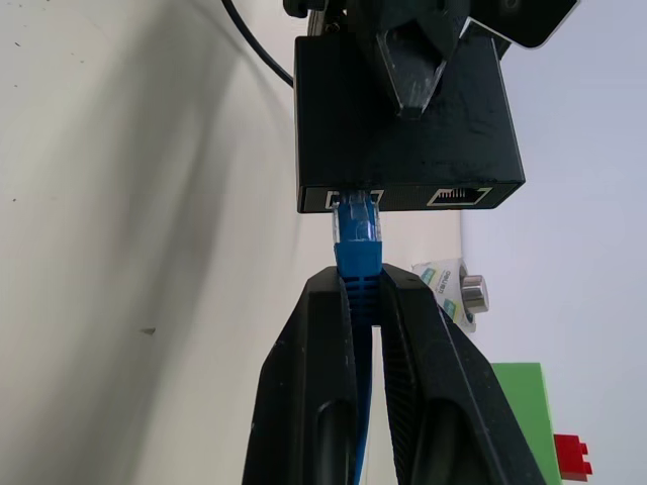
The distance between the lens and the blue plug located at [356, 229] is 9.2cm.
The 3D distance between the blue plug located at [356, 229] and the point at [396, 421] comes to 4.1cm.
The distance from the camera to the point at [274, 113] comes out to 27.7cm.
The Euclidean distance from the point at [483, 305] to the point at [400, 135] measures 42.8cm.
The camera sees the point at [160, 391] at a depth of 16.2cm.
Of the two, the point at [400, 135] and the point at [235, 227], the one nearest the camera is the point at [400, 135].
From the viewpoint of this photo, the point at [396, 421] is 7.0cm away.
